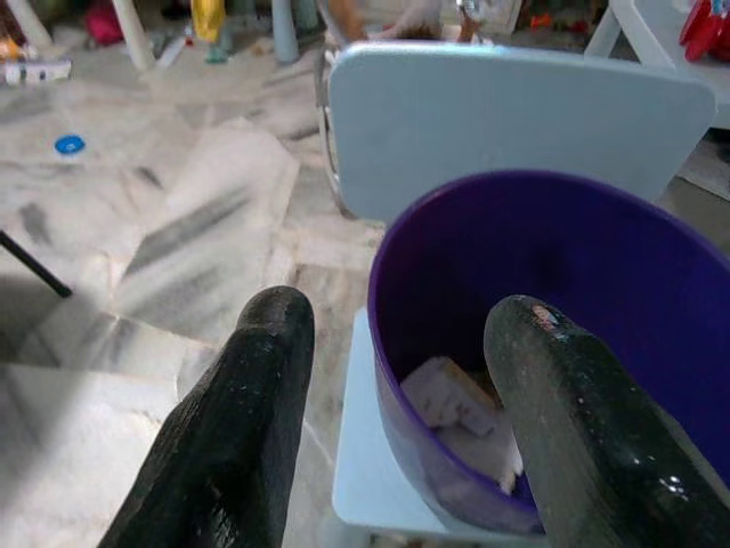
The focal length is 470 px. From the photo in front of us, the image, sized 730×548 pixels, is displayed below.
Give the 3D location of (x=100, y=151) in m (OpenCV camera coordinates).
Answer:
(-0.714, -0.324, 1.237)

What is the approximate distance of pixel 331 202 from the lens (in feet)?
3.761

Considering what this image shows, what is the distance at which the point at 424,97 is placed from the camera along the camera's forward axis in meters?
0.418

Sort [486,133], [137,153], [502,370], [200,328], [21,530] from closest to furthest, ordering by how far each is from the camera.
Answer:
[502,370] → [486,133] → [21,530] → [200,328] → [137,153]

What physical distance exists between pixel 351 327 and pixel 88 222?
67.8cm

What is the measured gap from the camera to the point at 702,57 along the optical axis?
0.743 meters

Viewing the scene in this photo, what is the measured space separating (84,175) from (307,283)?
67.5cm

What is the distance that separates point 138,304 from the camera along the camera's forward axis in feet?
3.120

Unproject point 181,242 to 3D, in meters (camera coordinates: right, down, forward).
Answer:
(-0.422, -0.068, 1.053)

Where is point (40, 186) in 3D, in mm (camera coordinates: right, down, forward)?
(-813, -213, 1149)

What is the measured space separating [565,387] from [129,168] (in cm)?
133.5

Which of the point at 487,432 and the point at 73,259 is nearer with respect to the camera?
the point at 487,432

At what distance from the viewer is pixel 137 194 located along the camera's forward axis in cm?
114.3

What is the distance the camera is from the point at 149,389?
2.765ft

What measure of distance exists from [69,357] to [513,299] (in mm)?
995

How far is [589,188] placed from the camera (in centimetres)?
37.4

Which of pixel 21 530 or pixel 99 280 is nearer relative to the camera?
pixel 21 530

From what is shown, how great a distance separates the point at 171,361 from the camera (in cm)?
87.6

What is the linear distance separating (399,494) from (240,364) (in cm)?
47.3

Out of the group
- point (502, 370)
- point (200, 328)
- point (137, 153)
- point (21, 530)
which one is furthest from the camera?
point (137, 153)

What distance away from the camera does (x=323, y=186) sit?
1.183 m

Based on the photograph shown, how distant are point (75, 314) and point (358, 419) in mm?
706
